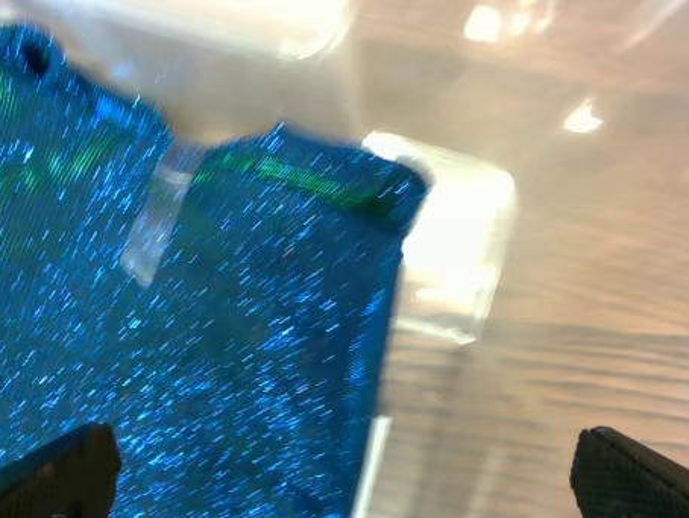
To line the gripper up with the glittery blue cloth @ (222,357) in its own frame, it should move 1.6 inches to the left and 1.0 inches down.
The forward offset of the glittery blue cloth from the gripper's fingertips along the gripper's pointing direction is 2.7 inches.
